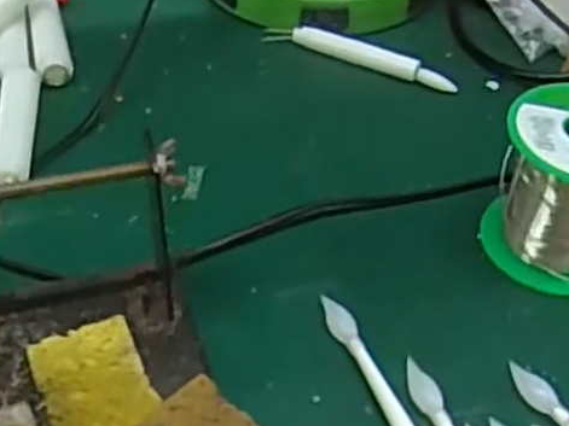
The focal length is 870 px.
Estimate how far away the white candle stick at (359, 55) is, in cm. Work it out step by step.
Edge pixels: (264, 31), (457, 87)
Actual span: about 12.0 cm
Apparent span = sqrt((457 - 264)^2 + (87 - 31)^2) = 201 px
Distance from the camera = focal length * actual span / apparent span = 870 * 12.0 / 201 = 51.9 cm
